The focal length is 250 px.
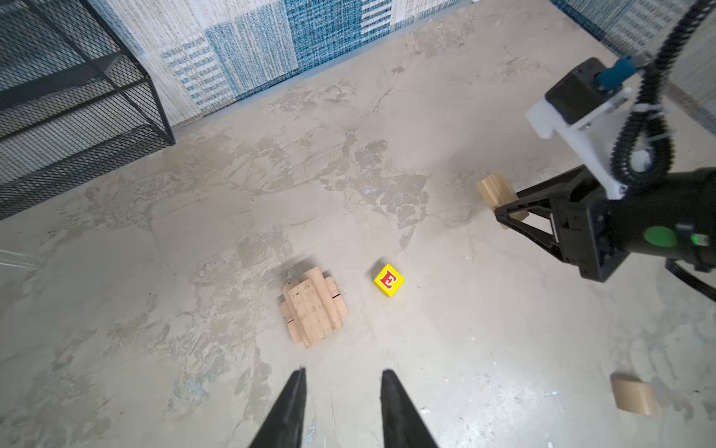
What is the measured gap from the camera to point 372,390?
0.299 m

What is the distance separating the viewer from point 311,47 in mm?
472

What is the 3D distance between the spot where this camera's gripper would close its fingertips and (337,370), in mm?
247

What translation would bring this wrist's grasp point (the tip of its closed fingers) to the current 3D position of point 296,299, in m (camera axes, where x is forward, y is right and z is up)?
(0.185, -0.052, -0.036)

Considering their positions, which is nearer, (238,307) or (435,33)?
(238,307)

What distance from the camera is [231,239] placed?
36.5 centimetres

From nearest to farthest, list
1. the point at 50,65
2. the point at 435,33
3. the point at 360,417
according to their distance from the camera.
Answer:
the point at 360,417, the point at 50,65, the point at 435,33

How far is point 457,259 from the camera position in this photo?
34.8 centimetres

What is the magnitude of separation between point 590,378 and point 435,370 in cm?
18.2

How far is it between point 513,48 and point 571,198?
0.423 meters

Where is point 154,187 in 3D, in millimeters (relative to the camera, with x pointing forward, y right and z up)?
(397, -299, 42)

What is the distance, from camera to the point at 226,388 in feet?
0.994

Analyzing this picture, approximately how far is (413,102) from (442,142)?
88mm

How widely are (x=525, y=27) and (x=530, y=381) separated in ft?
1.925

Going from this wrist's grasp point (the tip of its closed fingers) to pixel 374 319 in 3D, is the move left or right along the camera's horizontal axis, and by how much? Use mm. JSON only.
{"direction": "right", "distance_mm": 40}

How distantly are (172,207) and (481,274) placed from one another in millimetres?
459

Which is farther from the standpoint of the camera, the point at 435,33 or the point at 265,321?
the point at 435,33

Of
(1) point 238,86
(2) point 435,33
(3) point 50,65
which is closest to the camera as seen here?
(3) point 50,65

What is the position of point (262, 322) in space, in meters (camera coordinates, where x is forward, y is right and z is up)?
(0.327, -0.106, -0.130)

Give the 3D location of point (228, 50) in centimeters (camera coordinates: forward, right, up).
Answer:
(40.4, -18.6, 24.8)

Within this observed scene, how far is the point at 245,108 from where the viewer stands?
0.445 meters

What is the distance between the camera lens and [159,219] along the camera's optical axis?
37.8 centimetres

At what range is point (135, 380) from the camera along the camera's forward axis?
0.308m

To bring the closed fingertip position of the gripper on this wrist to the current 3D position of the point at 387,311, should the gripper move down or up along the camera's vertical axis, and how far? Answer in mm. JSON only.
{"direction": "down", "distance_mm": 66}

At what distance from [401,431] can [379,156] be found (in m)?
0.372

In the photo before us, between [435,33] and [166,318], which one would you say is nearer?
[166,318]

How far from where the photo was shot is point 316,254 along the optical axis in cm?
35.5
